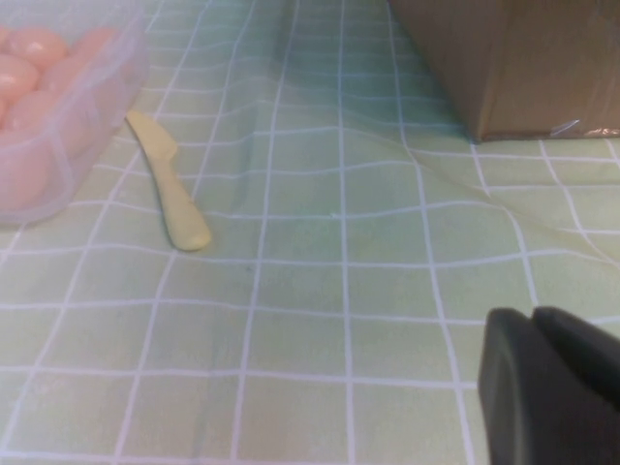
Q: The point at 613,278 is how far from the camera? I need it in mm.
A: Looking through the camera, the point at 613,278 is about 306 mm away.
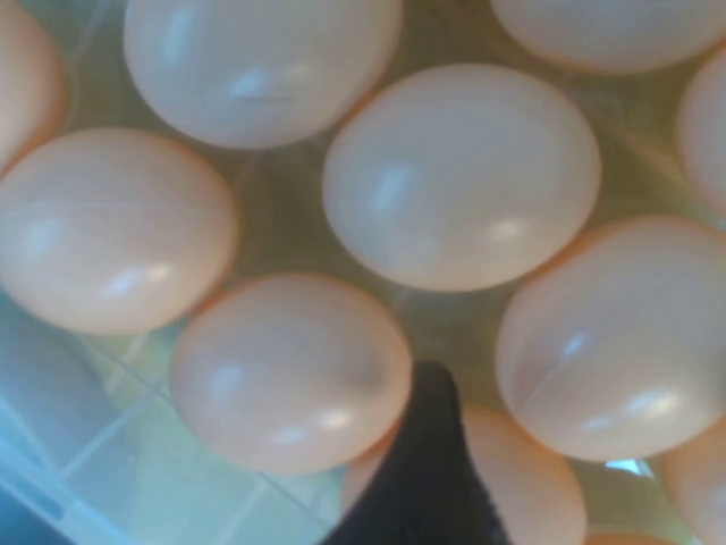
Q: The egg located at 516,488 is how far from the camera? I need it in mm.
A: Looking through the camera, the egg located at 516,488 is about 74 mm away.
